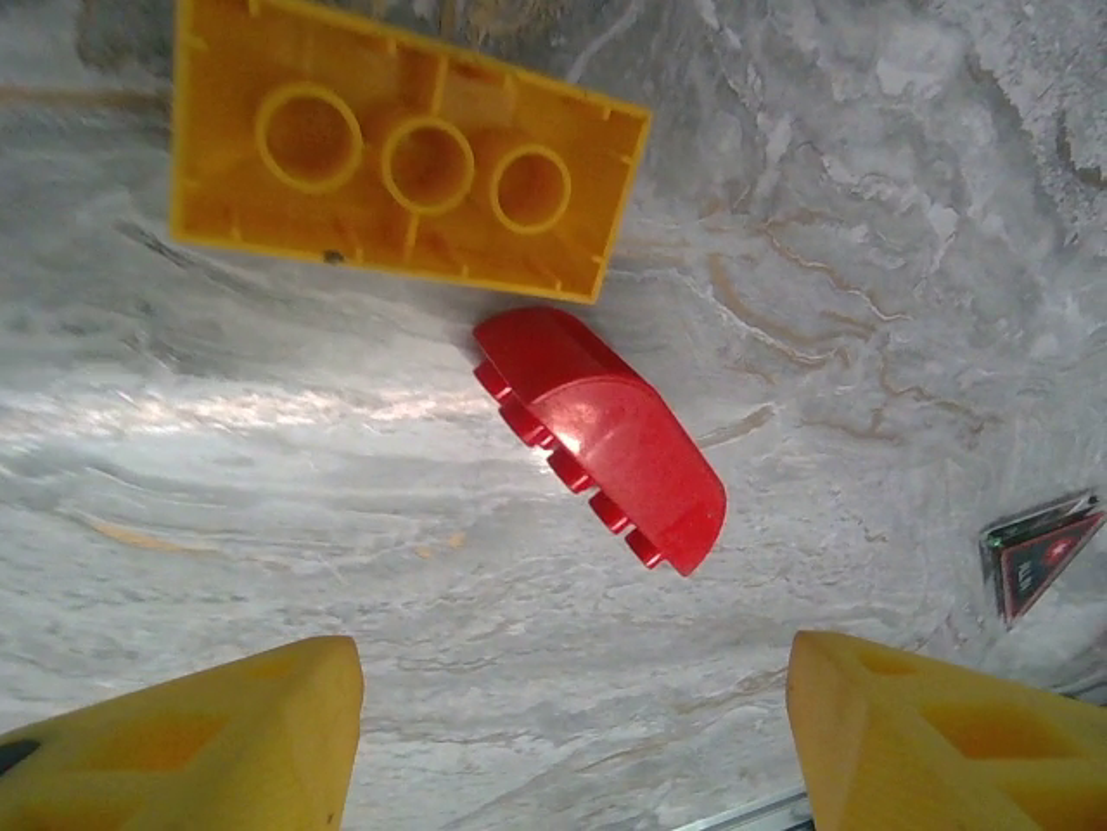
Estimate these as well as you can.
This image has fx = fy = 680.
Given that the red brick located at (597, 433) won't move, must the upturned yellow brick located at (398, 156) go left or right to reach it?
Answer:
right
which way does the upturned yellow brick located at (398, 156) move in the image to get to the red brick located at (597, 433), up or down?
Answer:
down
Check this for me: is the red brick located at (597, 433) wider than 1 centimetre? True or false?
Answer:
True.
